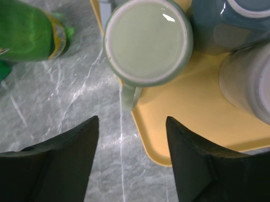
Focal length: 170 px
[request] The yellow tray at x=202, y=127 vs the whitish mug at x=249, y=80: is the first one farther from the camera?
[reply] Yes.
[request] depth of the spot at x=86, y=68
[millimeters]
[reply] Around 252 mm.
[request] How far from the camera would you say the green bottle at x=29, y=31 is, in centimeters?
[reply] Approximately 17.3 cm.
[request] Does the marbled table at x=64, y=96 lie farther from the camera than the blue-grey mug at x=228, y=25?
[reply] Yes.
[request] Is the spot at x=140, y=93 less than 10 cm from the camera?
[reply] No.
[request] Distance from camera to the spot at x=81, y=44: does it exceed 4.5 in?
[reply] Yes.
